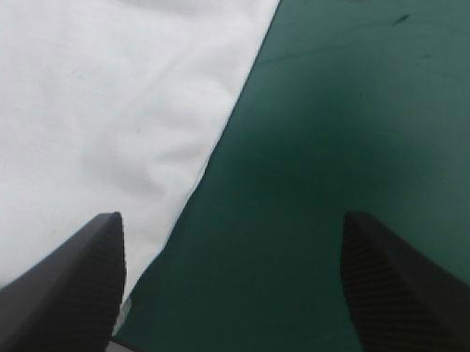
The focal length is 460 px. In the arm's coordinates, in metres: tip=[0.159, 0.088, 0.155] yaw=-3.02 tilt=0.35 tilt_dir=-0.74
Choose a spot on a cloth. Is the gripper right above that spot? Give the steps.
Cloth: at (94, 48)
Going straight down, the gripper lands at: (268, 183)
Error right in the picture ≈ -0.080 m
Error up in the picture ≈ 0.057 m
Picture right, in the arm's axes = (cos(yaw), sin(yaw)) = (cos(-3.02), sin(-3.02)) = (-0.993, -0.121)
Picture up, in the arm's axes = (-sin(yaw), cos(yaw)) = (0.121, -0.993)
Move = error right · picture right + error up · picture up = -0.080 · (-0.993, -0.121) + 0.057 · (0.121, -0.993) = (0.086, -0.047) m
Target = tip + move = (0.159, 0.088) + (0.086, -0.047) = (0.245, 0.041) m
Length of the move = √(0.086² + (-0.047)²) = 0.098 m
Lined up (within 0.02 m)? 0.098 ≥ 0.02, so no
